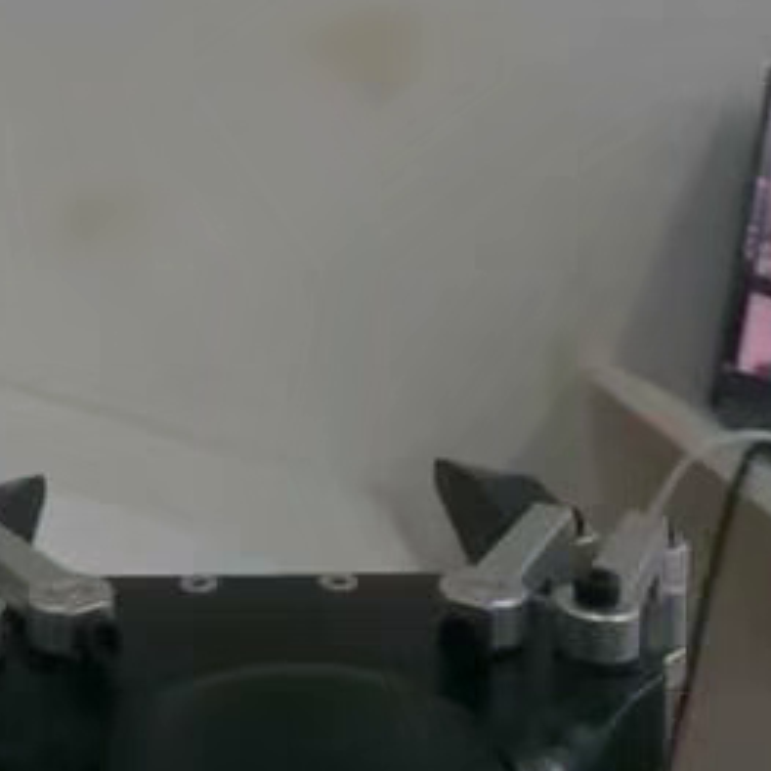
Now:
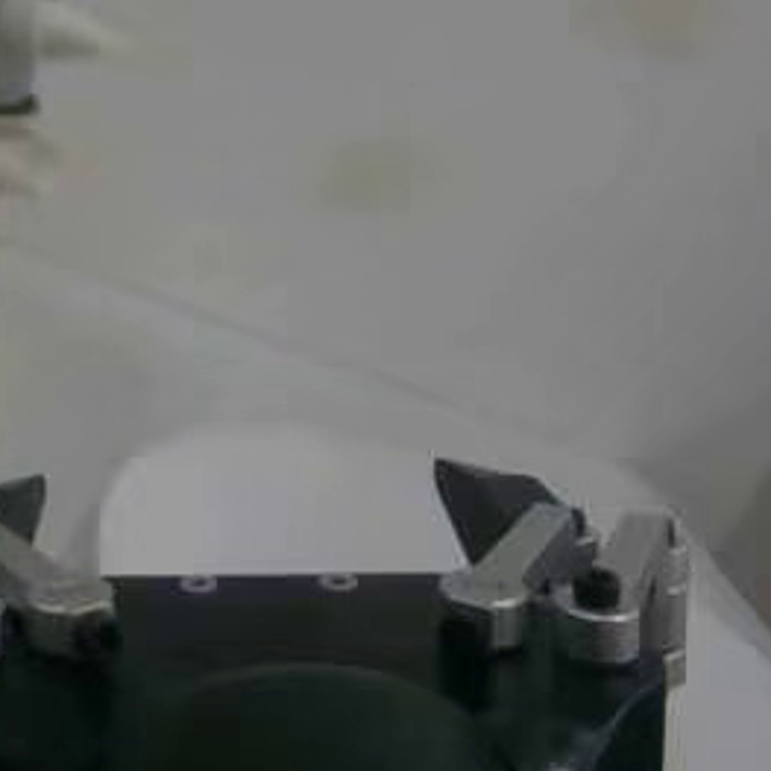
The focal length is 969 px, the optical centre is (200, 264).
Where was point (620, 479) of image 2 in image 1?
[364, 501]
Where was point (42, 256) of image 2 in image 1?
out of view
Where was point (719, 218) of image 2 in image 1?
[443, 249]
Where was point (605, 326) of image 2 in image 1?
[345, 356]
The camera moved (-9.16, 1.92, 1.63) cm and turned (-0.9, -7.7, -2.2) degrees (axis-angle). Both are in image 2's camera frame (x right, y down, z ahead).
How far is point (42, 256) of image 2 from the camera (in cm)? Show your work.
In image 1: out of view, so can't triangulate
Depth ≈ 73.5 cm
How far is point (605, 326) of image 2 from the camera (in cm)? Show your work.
In image 1: (345, 356)
Lens distortion: small
Without the rotation = (345, 356) rotated by (0.9, 7.7, 2.2) degrees = (478, 351)
Parallax in x = 478 − 605 = -127 px
Pixels from centre = 478 − 200 = 278 px
Depth = (focal length × move right − pixels from centre × move ahead) / parallax = (969 × (-9.16) − 278 × 1.63) / (-127) = (-8876.04 − 453.14) / (-127) = -9329.18 / (-127) = 73.5 cm
